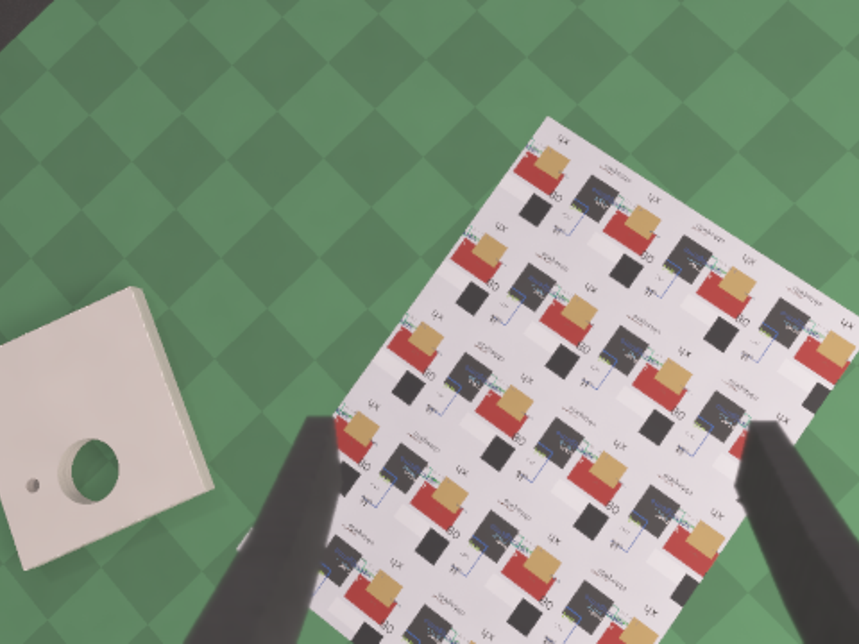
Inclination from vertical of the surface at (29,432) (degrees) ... 90
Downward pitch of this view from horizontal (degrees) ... 78
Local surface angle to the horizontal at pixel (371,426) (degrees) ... 0
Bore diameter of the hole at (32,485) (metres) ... 0.008
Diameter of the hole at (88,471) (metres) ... 0.036
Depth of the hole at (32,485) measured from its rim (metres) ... 0.006
